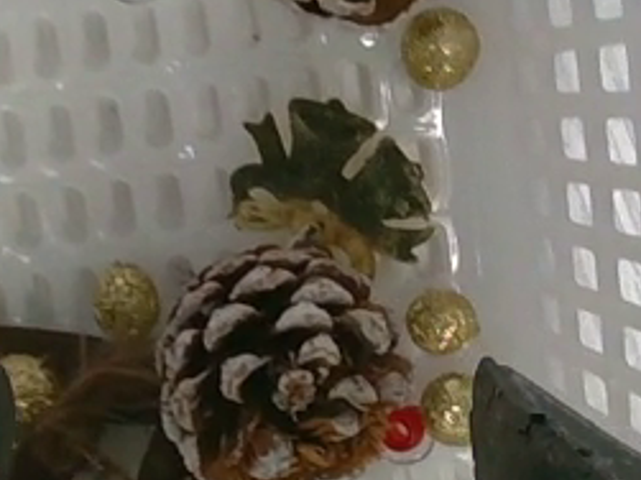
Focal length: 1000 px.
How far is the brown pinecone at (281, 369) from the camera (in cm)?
16.3
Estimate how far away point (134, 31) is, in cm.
18.7
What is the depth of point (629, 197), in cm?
14.7
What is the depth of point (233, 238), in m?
0.192
